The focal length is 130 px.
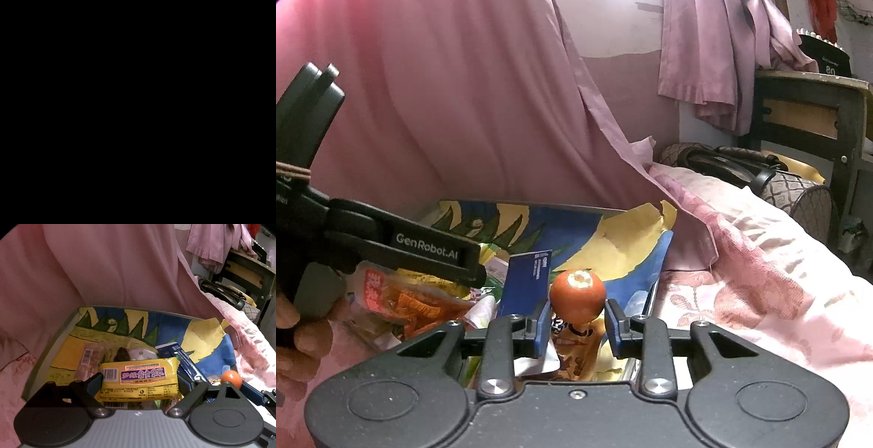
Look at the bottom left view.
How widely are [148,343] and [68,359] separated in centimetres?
16.4

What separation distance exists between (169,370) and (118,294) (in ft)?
0.759

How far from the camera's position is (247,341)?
22.1 centimetres

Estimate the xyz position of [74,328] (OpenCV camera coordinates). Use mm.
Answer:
(-153, -36, 277)

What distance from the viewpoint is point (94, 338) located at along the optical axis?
261 mm

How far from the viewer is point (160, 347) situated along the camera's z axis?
23.6 centimetres

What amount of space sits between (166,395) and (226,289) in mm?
487

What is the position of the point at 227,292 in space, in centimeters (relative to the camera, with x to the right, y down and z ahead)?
(33.2, -19.3, 36.8)

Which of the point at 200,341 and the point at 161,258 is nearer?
the point at 161,258

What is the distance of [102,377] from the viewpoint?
0.134m

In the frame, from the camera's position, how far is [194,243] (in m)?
0.395

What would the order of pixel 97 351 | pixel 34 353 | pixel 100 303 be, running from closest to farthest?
pixel 97 351 < pixel 34 353 < pixel 100 303

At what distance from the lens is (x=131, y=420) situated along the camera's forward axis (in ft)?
0.179

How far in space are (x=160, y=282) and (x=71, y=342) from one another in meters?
0.243

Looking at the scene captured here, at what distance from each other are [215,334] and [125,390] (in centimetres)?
23.3

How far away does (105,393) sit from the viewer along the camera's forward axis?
5.03 inches

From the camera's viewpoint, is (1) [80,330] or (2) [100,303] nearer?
(1) [80,330]

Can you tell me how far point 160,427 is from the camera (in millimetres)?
50

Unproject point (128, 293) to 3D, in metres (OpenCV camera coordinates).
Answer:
(-0.027, -0.125, 0.299)

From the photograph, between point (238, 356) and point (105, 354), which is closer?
point (105, 354)

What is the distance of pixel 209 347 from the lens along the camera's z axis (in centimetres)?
25.0

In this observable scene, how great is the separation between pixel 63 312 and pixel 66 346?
108 millimetres

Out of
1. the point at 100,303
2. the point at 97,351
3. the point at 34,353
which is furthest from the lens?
the point at 100,303
